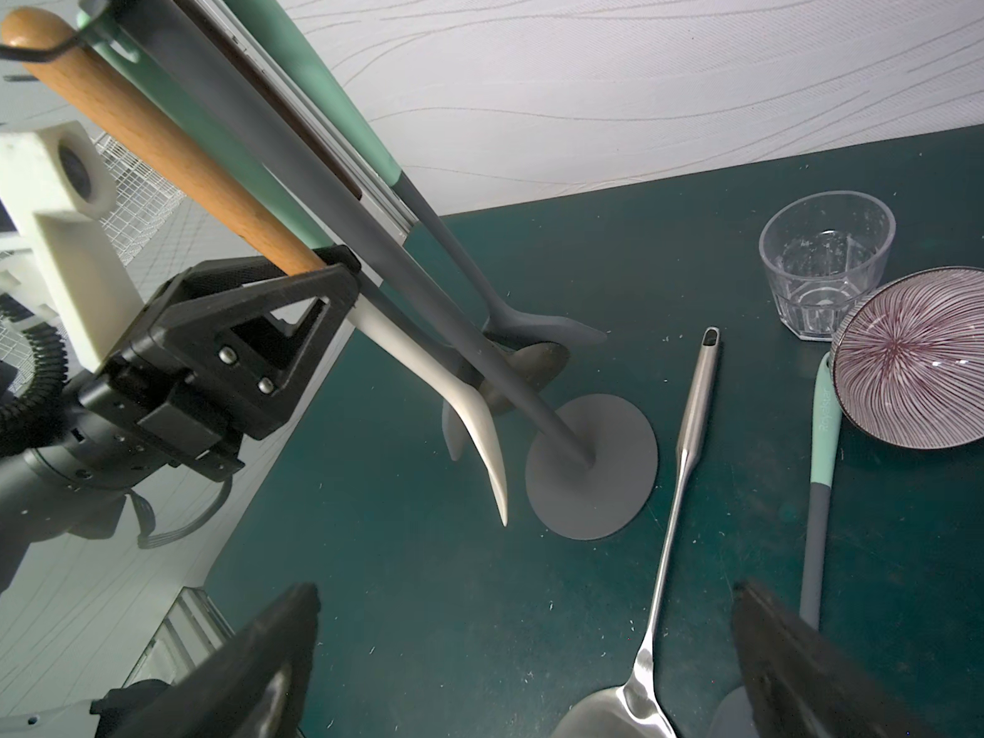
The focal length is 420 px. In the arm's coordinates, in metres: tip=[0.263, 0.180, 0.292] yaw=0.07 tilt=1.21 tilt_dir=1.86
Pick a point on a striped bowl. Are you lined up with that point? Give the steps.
Striped bowl: pixel (940, 348)
Spot straight below the gripper: (725, 699)
Offset right in the image ~ 0.189 m
Offset up in the image ~ 0.164 m
Image right, in the arm's axes = (cos(yaw), sin(yaw)) = (cos(0.07), sin(0.07)) = (0.998, 0.070)
Image up, in the arm's axes = (-sin(yaw), cos(yaw)) = (-0.070, 0.998)
Move = offset right * image right + offset up * image up = 0.189 * (0.998, 0.070) + 0.164 * (-0.070, 0.998) = (0.177, 0.177) m
New position = tip + move = (0.263, 0.180) + (0.177, 0.177) = (0.440, 0.357) m
Length of the move = sqrt(0.177**2 + 0.177**2) = 0.250 m
Lined up (within 0.02 m)? 0.250 >= 0.02, so no
